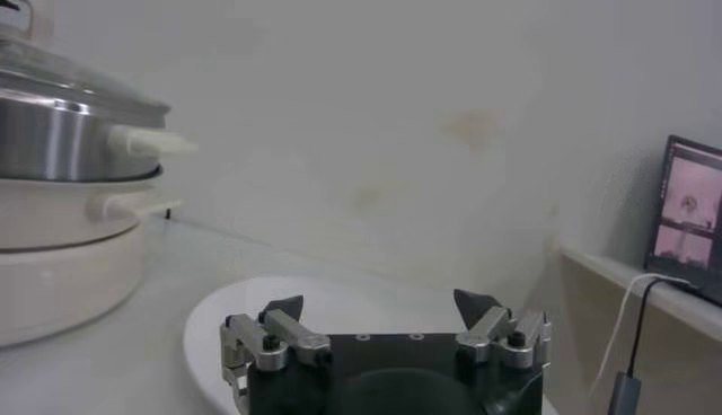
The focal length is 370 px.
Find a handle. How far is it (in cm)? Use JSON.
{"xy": [137, 141], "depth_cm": 31.3}
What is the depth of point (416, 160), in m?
0.725
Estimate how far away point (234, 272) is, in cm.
56.9
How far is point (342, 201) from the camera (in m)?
0.734
